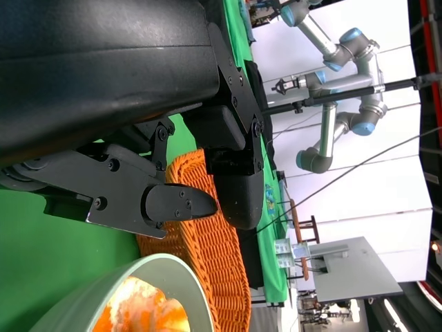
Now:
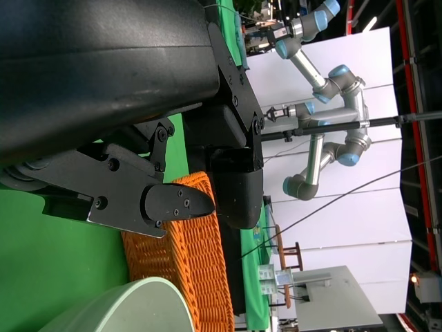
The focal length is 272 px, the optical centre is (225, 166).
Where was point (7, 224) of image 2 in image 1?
[7, 208]
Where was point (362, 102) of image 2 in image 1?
[377, 67]
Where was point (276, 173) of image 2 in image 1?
[288, 148]
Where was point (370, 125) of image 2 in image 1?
[385, 89]
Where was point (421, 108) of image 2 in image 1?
[441, 67]
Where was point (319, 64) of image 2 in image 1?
[329, 30]
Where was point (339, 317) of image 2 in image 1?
[358, 287]
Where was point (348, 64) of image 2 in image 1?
[360, 27]
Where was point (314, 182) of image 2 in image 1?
[328, 155]
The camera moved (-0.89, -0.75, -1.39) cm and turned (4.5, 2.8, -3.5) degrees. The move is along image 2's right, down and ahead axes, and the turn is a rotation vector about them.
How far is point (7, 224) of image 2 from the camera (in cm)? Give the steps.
Match in image 1: (7, 208)
Lens distortion: too large to triangulate
Estimated depth: about 19.8 cm
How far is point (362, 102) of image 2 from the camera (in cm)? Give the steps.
Match in image 1: (377, 67)
Lens distortion: small
Without the rotation = (377, 67) rotated by (-4.5, -2.8, 3.5) degrees = (362, 101)
Shift in y = 101 - 102 = -1 px, too small to triangulate
Estimated depth: about 170.8 cm
